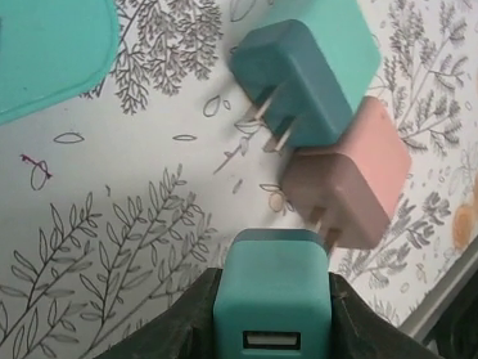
<question>Sorting by position in the frame with the highest in the image listed first, which of the loose teal plug at (x=307, y=55) or the pink plug at (x=350, y=178) comes first?</question>
<answer>The loose teal plug</answer>
<question>To move the pink plug at (x=350, y=178) off the picture by the shortest route, should it be slid right or left?</question>
<answer>Right</answer>
